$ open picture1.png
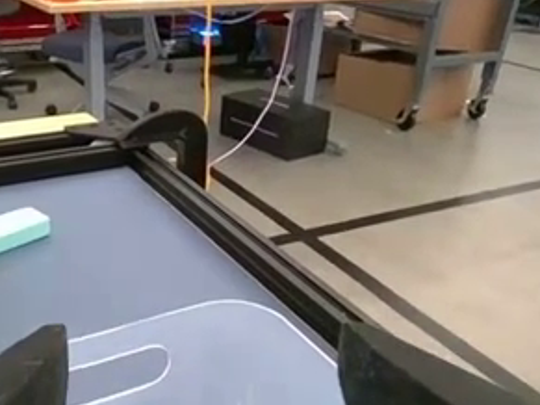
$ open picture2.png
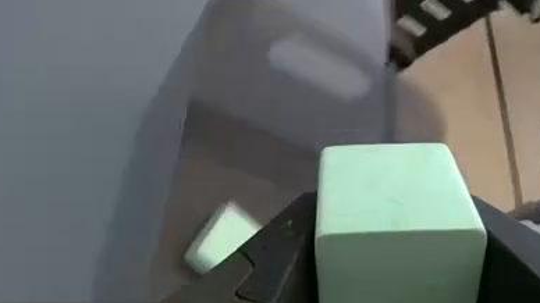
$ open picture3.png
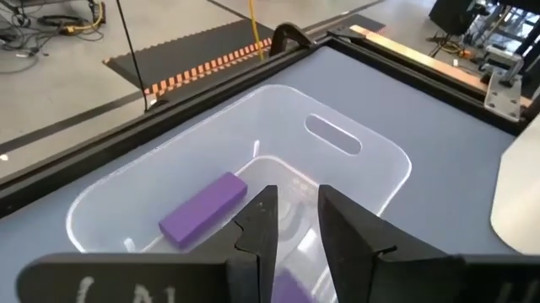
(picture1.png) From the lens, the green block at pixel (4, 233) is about 1.3 ft away.
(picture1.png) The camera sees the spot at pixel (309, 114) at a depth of 9.7 ft.
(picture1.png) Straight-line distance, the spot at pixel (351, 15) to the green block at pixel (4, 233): 11.8 ft.
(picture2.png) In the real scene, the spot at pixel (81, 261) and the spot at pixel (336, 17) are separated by 0.8 ft, point to point.
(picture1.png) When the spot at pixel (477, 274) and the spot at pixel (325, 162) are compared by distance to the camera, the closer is the spot at pixel (477, 274).
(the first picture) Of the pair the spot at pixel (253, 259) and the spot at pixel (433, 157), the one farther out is the spot at pixel (433, 157).
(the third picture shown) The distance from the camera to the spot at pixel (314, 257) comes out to 0.7 ft.
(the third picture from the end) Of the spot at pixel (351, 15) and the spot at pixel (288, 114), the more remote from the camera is the spot at pixel (351, 15).
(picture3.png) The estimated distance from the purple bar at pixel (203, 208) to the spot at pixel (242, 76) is 0.7 ft.
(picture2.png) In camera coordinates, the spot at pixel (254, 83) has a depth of 0.8 ft.
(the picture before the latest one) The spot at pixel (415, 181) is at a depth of 0.3 ft.
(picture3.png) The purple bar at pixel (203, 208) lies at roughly 0.7 ft from the camera.
